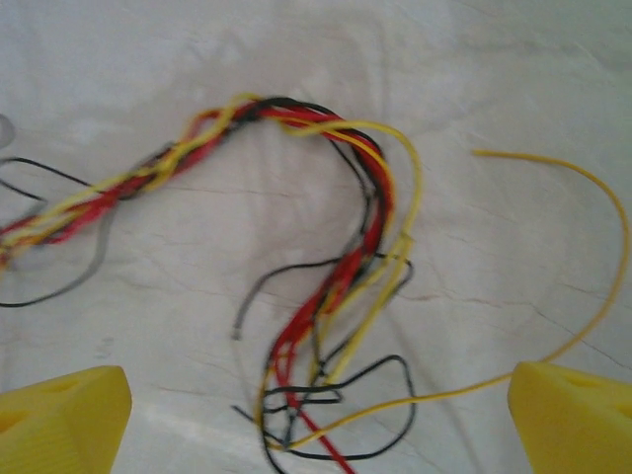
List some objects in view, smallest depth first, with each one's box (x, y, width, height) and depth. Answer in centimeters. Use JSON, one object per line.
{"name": "yellow wire", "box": [275, 118, 122, 112], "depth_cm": 17.1}
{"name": "red wire", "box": [0, 102, 393, 372], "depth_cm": 17.7}
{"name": "yellow wire", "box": [319, 254, 79, 92], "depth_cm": 17.8}
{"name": "yellow wire", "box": [286, 120, 137, 263], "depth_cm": 18.0}
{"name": "black wire", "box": [0, 97, 416, 376], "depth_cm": 18.4}
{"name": "yellow wire", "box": [2, 93, 258, 157], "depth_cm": 18.5}
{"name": "yellow wire", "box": [0, 209, 85, 50], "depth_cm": 19.4}

